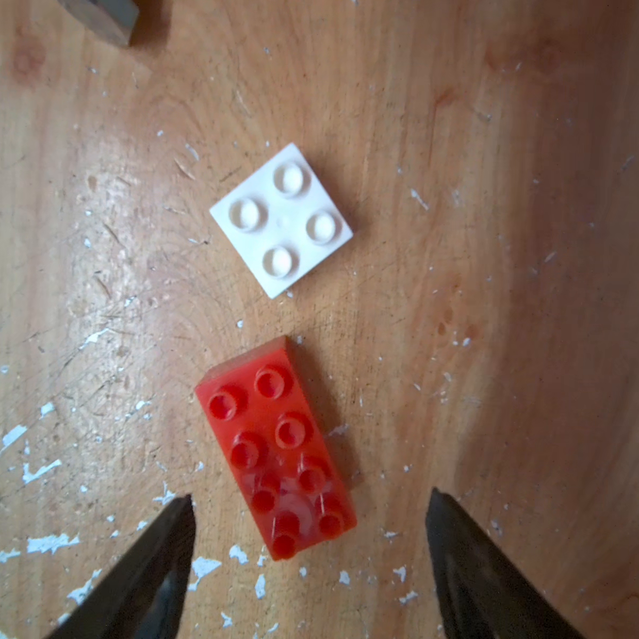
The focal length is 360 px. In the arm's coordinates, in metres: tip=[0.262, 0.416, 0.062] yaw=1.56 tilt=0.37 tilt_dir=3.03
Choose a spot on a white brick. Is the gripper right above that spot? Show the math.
White brick: at (280, 218)
Going straight down, the gripper lands at: (311, 472)
Offset right in the picture ≈ -0.010 m
Offset up in the picture ≈ 0.076 m
Picture right, in the arm's axes = (cos(yaw), sin(yaw)) = (cos(1.56), sin(1.56)) = (0.011, 1.000)
Picture up, in the arm's axes = (-sin(yaw), cos(yaw)) = (-1.000, 0.011)
Move = offset right × picture right + offset up × picture up = -0.010 × (0.011, 1.000) + 0.076 × (-1.000, 0.011) = (-0.076, -0.009) m
Target = tip + move = (0.262, 0.416) + (-0.076, -0.009) = (0.186, 0.407) m
Length of the move = √((-0.076)² + (-0.009)²) = 0.077 m
Lined up (within 0.02 m)? 0.077 ≥ 0.02, so no
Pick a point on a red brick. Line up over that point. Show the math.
Red brick: at (275, 448)
Going straight down, the gripper lands at: (311, 472)
Offset right in the picture ≈ -0.011 m
Offset up in the picture ≈ 0.007 m
Picture right, in the arm's axes = (cos(yaw), sin(yaw)) = (cos(1.56), sin(1.56)) = (0.011, 1.000)
Picture up, in the arm's axes = (-sin(yaw), cos(yaw)) = (-1.000, 0.011)
Move = offset right × picture right + offset up × picture up = -0.011 × (0.011, 1.000) + 0.007 × (-1.000, 0.011) = (-0.007, -0.011) m
Target = tip + move = (0.262, 0.416) + (-0.007, -0.011) = (0.255, 0.405) m
Length of the move = √((-0.007)² + (-0.011)²) = 0.013 m
Lined up before moving (within 0.02 m)? 0.013 < 0.02, so yes
